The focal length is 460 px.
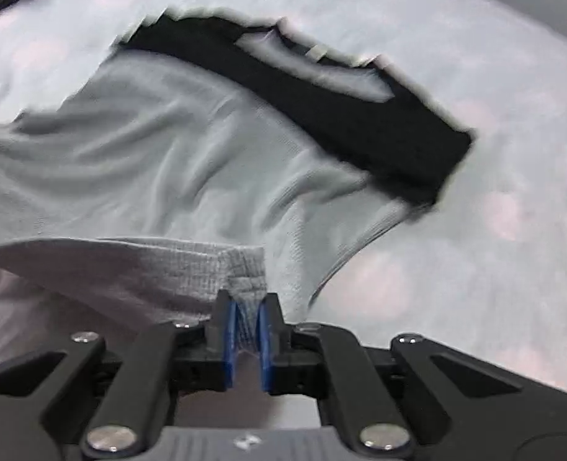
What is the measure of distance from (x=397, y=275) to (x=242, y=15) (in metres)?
0.455

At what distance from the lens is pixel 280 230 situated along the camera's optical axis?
362 mm

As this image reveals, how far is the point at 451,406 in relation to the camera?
0.067 meters

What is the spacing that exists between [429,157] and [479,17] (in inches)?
24.76

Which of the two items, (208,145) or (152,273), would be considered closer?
(152,273)

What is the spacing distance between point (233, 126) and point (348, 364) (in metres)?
0.378

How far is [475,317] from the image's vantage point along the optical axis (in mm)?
338

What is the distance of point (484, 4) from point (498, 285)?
89.2 cm

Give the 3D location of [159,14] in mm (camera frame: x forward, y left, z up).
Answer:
(581, 170, 299)

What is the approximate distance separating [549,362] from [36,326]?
0.377m

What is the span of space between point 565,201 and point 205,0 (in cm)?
56.7

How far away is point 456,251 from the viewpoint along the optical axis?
38.1 cm

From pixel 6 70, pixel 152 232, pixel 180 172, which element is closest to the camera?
pixel 152 232

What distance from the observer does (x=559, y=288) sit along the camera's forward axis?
0.372 metres

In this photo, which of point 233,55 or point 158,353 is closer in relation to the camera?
point 158,353

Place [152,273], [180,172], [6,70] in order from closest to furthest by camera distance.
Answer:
[152,273], [180,172], [6,70]

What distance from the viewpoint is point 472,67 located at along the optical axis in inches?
25.44

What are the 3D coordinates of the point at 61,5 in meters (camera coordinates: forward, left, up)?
(0.573, 0.326, 0.330)

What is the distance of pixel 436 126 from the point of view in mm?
489

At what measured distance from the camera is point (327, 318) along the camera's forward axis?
0.316 metres

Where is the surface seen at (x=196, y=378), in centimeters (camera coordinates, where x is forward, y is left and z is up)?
(9.1, 1.7, -3.1)

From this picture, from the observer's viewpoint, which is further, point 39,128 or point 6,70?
point 6,70

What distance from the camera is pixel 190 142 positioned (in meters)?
0.411
